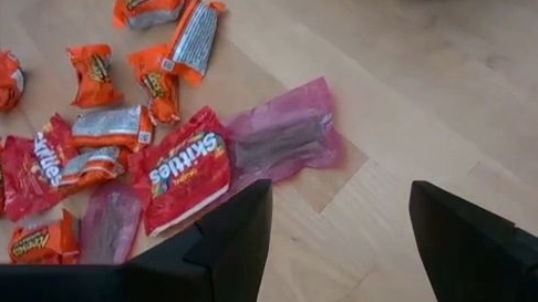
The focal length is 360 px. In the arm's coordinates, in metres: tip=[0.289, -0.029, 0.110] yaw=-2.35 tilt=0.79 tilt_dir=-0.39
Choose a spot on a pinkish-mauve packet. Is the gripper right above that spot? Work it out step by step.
Pinkish-mauve packet: at (112, 217)
Where the gripper would land: (398, 225)
Gap right in the image ≈ -0.211 m
Gap up in the image ≈ 0.011 m
Image right, in the arm's axes = (cos(yaw), sin(yaw)) = (cos(-2.35), sin(-2.35)) = (-0.703, -0.711)
Image up, in the arm's axes = (-sin(yaw), cos(yaw)) = (0.711, -0.703)
Move = gap right × image right + gap up × image up = -0.211 × (-0.703, -0.711) + 0.011 × (0.711, -0.703) = (0.156, 0.142) m
Goal = tip + move = (0.289, -0.029) + (0.156, 0.142) = (0.445, 0.113) m
Distance to move = √(0.156² + 0.142²) = 0.211 m
Lined up (within 0.02 m)? 0.211 ≥ 0.02, so no
